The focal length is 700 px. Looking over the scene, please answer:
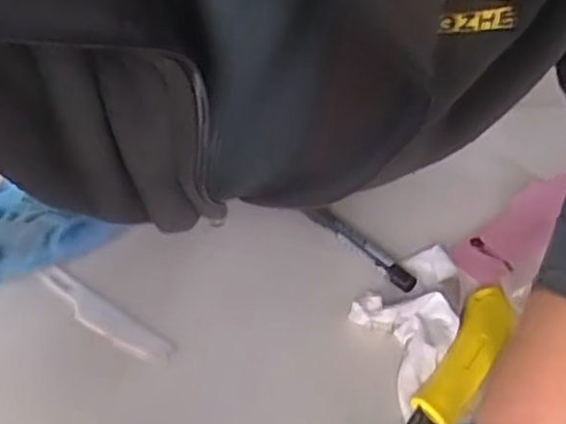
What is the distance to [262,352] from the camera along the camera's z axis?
1.585 ft

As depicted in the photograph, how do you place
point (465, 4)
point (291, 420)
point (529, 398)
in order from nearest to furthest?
point (465, 4), point (529, 398), point (291, 420)

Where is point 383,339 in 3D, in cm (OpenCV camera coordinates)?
(7.0, 9.0, 49.1)

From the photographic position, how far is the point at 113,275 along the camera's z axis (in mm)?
533

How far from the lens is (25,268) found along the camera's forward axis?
50.6 centimetres

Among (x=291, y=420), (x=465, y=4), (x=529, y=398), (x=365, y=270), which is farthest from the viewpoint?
(x=365, y=270)

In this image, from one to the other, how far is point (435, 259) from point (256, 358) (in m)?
0.156

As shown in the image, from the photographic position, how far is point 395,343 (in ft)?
1.594

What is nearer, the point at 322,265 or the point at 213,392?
the point at 213,392

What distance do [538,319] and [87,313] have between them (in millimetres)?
298

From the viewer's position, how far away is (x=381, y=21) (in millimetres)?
211

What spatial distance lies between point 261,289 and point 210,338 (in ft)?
0.191

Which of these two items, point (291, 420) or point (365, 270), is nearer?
point (291, 420)

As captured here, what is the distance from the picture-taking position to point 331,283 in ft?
1.737

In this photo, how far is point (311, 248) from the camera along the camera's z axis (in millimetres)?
551

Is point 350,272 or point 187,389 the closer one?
point 187,389

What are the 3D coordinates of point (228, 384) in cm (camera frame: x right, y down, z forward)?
(-3.6, 11.4, 45.9)

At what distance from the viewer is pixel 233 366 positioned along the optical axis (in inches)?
18.55

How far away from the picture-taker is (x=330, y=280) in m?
0.531

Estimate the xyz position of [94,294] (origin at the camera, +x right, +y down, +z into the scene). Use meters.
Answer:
(-0.135, 0.059, 0.503)

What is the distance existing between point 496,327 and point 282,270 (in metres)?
0.162

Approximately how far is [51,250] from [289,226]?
0.180m

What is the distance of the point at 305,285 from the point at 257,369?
0.276 ft
